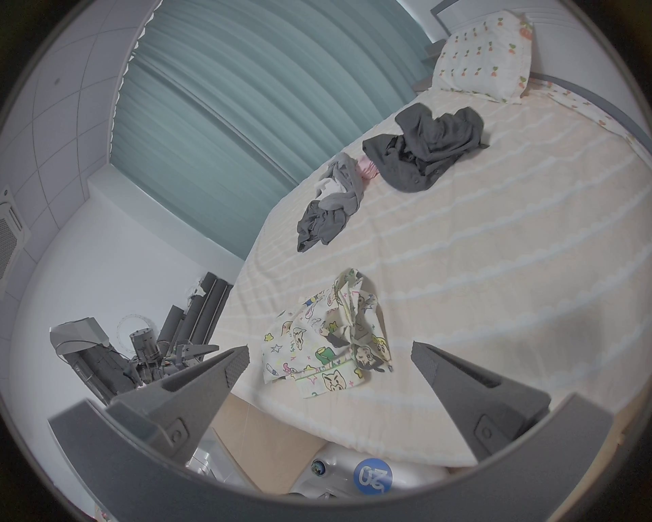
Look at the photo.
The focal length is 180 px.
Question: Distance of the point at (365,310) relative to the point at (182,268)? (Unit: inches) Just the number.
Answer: 107.0

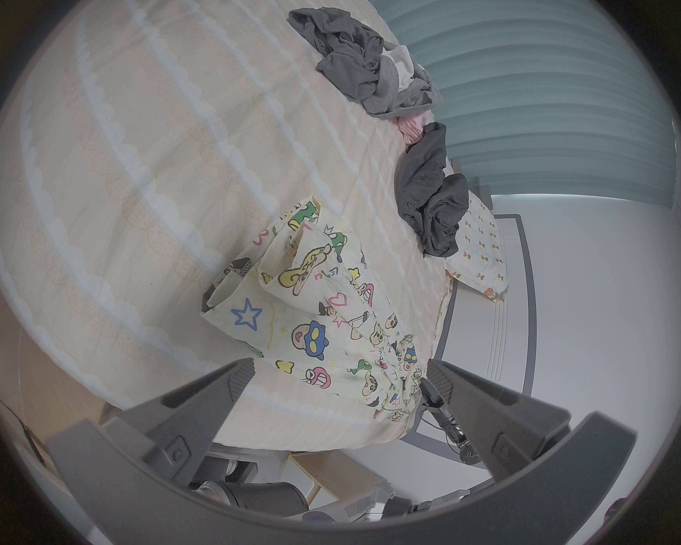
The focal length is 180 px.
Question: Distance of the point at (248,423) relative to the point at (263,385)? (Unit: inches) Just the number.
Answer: 2.0

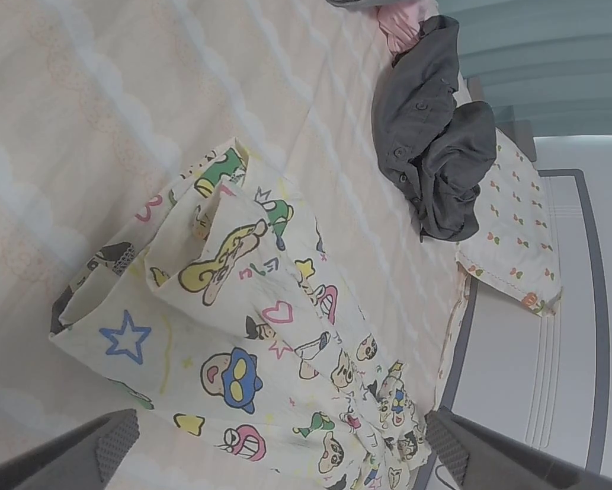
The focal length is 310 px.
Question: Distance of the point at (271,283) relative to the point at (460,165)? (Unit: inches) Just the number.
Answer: 15.3

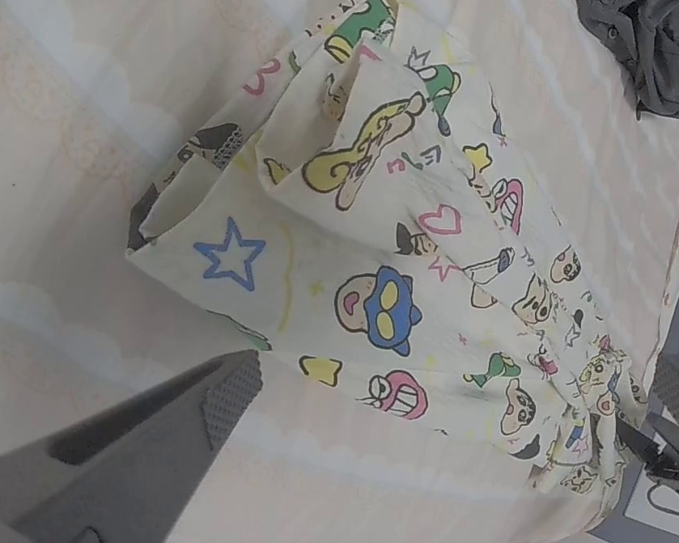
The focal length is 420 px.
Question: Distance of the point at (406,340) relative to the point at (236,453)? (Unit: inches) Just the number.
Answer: 3.9

